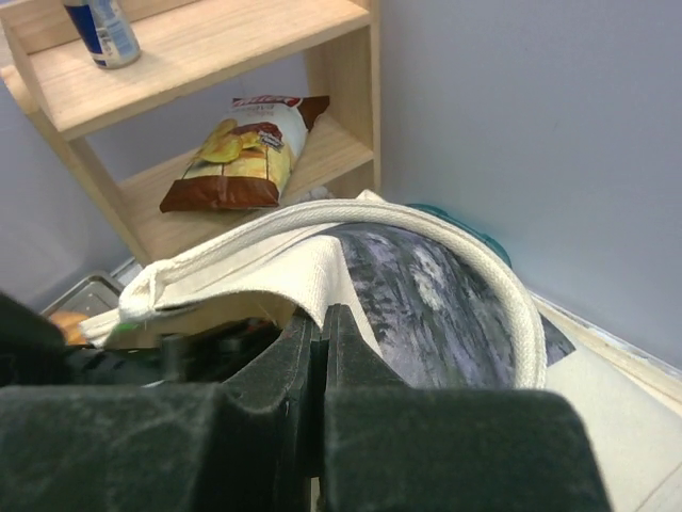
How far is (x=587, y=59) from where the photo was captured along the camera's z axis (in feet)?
1.455

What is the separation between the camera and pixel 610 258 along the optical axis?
1.946 feet

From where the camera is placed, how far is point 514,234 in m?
0.683

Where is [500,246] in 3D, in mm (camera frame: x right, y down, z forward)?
(267, -19, 713)

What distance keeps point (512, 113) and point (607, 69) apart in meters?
0.121

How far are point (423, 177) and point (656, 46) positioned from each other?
0.379m

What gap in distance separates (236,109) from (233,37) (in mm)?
169

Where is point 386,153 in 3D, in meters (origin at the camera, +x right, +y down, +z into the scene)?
(0.077, -0.190, 0.756)

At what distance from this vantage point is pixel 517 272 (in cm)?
73.8

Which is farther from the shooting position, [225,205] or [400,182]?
[400,182]

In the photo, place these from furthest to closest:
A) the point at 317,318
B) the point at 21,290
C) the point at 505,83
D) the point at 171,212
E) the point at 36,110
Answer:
the point at 21,290 > the point at 171,212 > the point at 505,83 > the point at 36,110 > the point at 317,318

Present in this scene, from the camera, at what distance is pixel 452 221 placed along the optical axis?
29.22 inches

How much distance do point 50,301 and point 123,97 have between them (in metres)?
0.576

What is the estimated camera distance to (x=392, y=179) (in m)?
0.794

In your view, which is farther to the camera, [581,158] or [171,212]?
[171,212]

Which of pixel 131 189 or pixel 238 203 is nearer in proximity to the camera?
pixel 238 203

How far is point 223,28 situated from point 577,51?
0.406 m

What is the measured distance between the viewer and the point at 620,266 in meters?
0.590

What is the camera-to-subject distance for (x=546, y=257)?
0.672 meters

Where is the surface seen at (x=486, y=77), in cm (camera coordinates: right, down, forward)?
(18.3, -23.1, 53.2)

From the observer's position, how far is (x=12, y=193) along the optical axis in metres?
0.663

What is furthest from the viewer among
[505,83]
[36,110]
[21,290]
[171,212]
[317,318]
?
[21,290]

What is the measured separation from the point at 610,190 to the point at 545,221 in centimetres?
11.1
